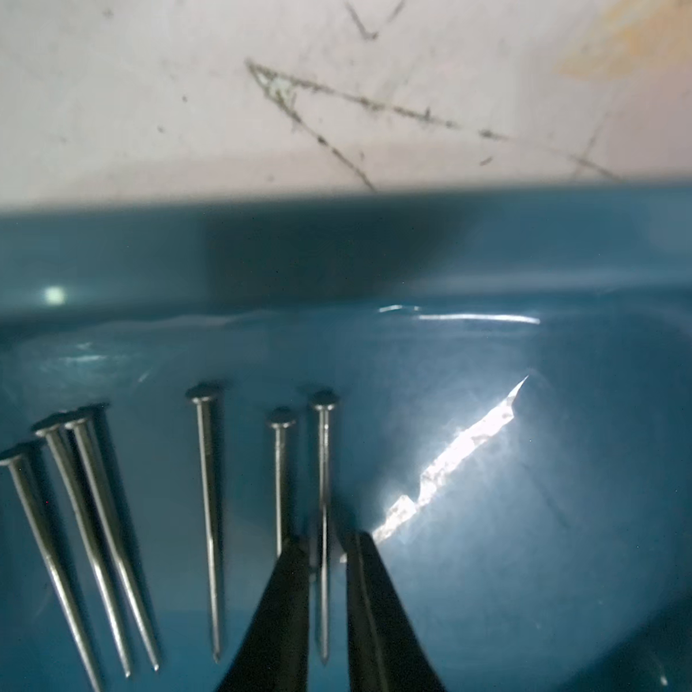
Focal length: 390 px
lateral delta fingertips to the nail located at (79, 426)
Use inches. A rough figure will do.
left by 2 in
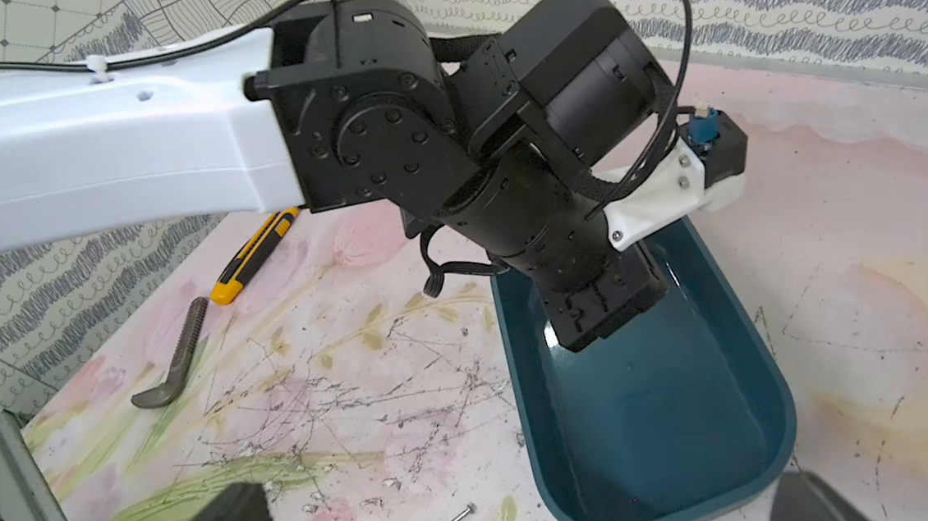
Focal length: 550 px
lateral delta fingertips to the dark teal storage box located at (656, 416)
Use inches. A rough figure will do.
right by 4 in
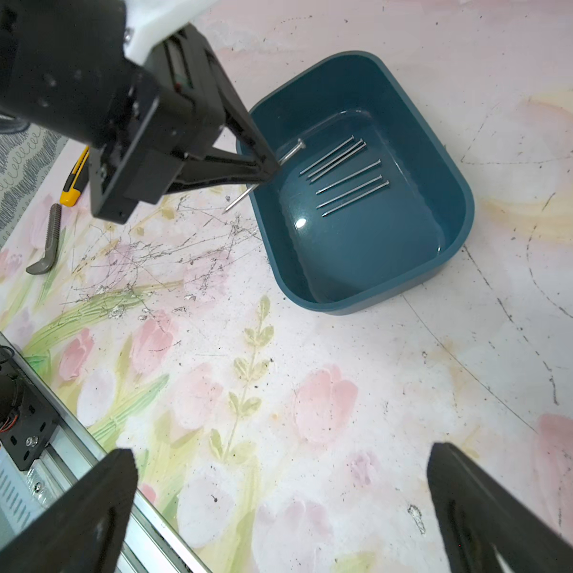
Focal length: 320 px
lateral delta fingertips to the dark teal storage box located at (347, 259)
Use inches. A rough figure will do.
right by 3 in
